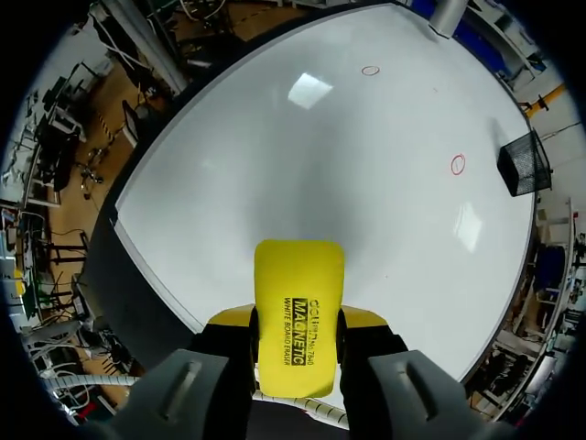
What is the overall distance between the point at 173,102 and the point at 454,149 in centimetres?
38.8

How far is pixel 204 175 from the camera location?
0.177 metres

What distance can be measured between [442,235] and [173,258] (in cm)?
29.2

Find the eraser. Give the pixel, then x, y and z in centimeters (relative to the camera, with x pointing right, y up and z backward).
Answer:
(299, 313), at (0.1, -4.4, -8.9)

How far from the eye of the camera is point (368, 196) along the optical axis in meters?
0.173

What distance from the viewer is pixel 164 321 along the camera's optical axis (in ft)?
0.547

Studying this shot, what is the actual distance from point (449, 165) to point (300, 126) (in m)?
0.184

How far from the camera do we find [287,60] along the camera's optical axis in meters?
0.188

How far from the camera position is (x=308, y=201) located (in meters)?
0.173

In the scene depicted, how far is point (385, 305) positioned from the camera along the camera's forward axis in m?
0.165

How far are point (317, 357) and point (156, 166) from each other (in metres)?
0.249

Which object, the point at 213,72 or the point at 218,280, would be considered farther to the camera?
the point at 213,72

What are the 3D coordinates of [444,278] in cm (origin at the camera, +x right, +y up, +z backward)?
(16.5, -6.0, -16.5)

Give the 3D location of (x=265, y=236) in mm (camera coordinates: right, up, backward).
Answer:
(-29, -10, -172)

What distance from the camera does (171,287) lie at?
16.9 cm

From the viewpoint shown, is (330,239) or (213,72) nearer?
(330,239)

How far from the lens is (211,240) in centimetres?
17.2
